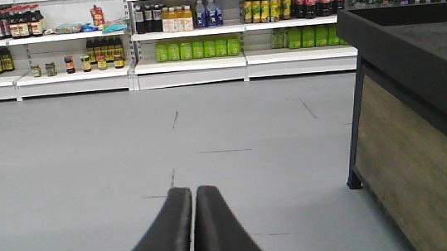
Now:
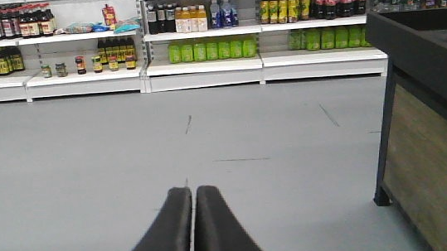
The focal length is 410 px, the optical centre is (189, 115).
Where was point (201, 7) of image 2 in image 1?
[187, 7]
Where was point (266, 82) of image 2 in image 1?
[250, 79]
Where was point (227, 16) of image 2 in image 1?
[212, 16]
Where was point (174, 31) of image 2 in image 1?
[161, 30]
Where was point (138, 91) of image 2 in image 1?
[127, 89]
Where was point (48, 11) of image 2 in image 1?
[37, 12]
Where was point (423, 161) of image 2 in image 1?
[387, 144]
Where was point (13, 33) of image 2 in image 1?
[3, 34]
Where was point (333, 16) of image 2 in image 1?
[313, 15]
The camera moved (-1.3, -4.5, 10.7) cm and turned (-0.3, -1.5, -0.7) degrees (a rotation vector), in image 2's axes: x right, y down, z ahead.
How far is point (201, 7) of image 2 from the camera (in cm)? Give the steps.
Same point in image 1: (187, 7)
Lens distortion: small
With the camera's turn undone = (187, 7) rotated by (0.3, 1.5, 0.7) degrees = (199, 5)
Parallax in x = 199 − 201 = -2 px, too small to triangulate
Depth by eye ≈ 303.8 cm
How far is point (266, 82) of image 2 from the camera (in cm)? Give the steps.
Same point in image 1: (250, 79)
Lens distortion: small
With the camera's turn undone = (250, 79) rotated by (0.3, 1.5, 0.7) degrees = (261, 77)
Parallax in x = 261 − 266 = -5 px, too small to triangulate
Depth by eye ≈ 314.6 cm
